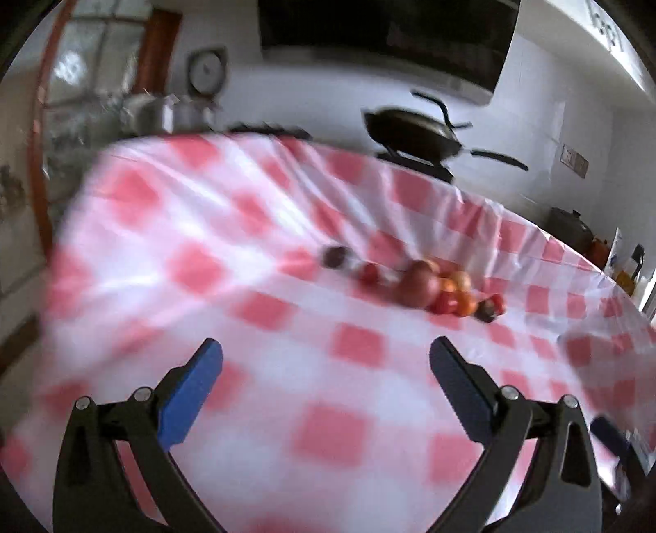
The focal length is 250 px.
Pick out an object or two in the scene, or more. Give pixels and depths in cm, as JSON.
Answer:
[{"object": "checked tabletop", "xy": [353, 427], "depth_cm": 17.9}, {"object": "fruits", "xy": [422, 282], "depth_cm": 30.8}]

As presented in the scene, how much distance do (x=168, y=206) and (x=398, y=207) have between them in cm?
32.6

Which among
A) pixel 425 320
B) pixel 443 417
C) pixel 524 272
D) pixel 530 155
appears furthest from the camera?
pixel 530 155

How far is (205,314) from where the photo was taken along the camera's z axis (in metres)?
0.249

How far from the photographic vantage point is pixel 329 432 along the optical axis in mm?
172

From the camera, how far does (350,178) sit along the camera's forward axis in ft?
1.275

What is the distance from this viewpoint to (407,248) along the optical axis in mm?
409

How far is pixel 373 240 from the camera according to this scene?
41.6 cm

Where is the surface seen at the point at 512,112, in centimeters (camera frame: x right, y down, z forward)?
(72.7, -61.9, 64.1)

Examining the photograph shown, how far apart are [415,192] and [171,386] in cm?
39.1

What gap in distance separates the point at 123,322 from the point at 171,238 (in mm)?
97

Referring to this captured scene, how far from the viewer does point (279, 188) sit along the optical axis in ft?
1.150

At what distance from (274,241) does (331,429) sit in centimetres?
23.3

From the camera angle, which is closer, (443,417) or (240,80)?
(443,417)

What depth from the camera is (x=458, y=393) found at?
7.7cm

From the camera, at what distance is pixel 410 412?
19.9 centimetres

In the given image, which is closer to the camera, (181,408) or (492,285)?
(181,408)

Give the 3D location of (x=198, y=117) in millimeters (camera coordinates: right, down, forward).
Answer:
(-513, -606, 775)
